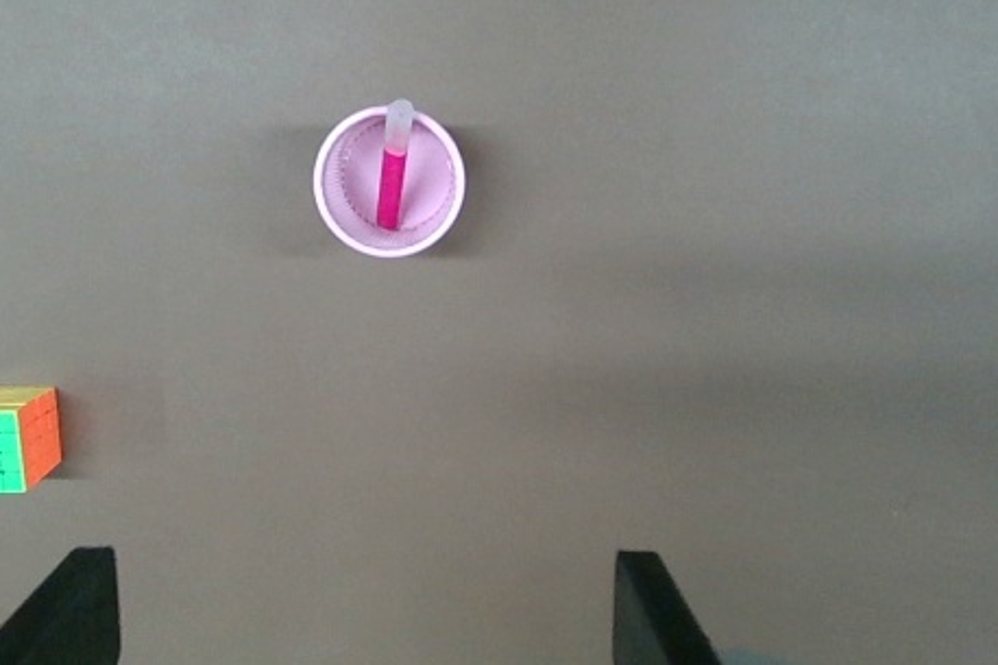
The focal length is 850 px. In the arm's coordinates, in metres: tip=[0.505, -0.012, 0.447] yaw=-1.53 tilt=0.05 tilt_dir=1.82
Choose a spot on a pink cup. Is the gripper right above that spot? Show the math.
Pink cup: pixel (338, 164)
Going straight down, the gripper lands at: (435, 306)
Error right in the picture ≈ -0.060 m
Error up in the picture ≈ 0.102 m
Picture right, in the arm's axes = (cos(yaw), sin(yaw)) = (cos(-1.53), sin(-1.53)) = (0.041, -0.999)
Picture up, in the arm's axes = (-sin(yaw), cos(yaw)) = (0.999, 0.041)
Move = error right × picture right + error up × picture up = -0.060 × (0.041, -0.999) + 0.102 × (0.999, 0.041) = (0.099, 0.064) m
Target = tip + move = (0.505, -0.012) + (0.099, 0.064) = (0.604, 0.052) m
Length of the move = √(0.099² + 0.064²) = 0.118 m
Lined up (within 0.02 m)? 0.118 ≥ 0.02, so no
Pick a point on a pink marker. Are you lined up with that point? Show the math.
Pink marker: pixel (402, 110)
Going straight down, the gripper lands at: (435, 306)
Error right in the picture ≈ -0.013 m
Error up in the picture ≈ 0.129 m
Picture right, in the arm's axes = (cos(yaw), sin(yaw)) = (cos(-1.53), sin(-1.53)) = (0.041, -0.999)
Picture up, in the arm's axes = (-sin(yaw), cos(yaw)) = (0.999, 0.041)
Move = error right × picture right + error up × picture up = -0.013 × (0.041, -0.999) + 0.129 × (0.999, 0.041) = (0.128, 0.018) m
Target = tip + move = (0.505, -0.012) + (0.128, 0.018) = (0.633, 0.006) m
Length of the move = √(0.128² + 0.018²) = 0.129 m
Lined up (within 0.02 m)? 0.129 ≥ 0.02, so no
